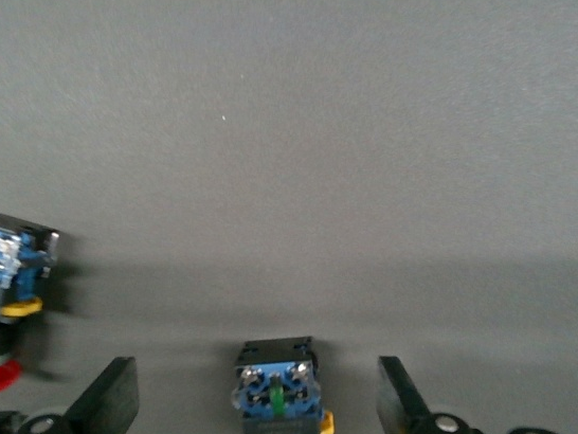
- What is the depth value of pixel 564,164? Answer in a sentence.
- Pixel 564,164 lies at roughly 185 millimetres from the camera.
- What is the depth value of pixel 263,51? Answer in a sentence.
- Pixel 263,51 lies at roughly 186 millimetres from the camera.
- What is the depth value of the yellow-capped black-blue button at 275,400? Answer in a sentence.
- The yellow-capped black-blue button at 275,400 lies at roughly 169 millimetres from the camera.
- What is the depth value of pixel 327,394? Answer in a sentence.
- Pixel 327,394 lies at roughly 198 millimetres from the camera.
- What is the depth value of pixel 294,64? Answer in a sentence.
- Pixel 294,64 lies at roughly 186 millimetres from the camera.
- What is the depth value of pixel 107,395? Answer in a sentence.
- Pixel 107,395 lies at roughly 122 millimetres from the camera.
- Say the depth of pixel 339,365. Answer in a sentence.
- Looking through the camera, pixel 339,365 is about 197 millimetres away.
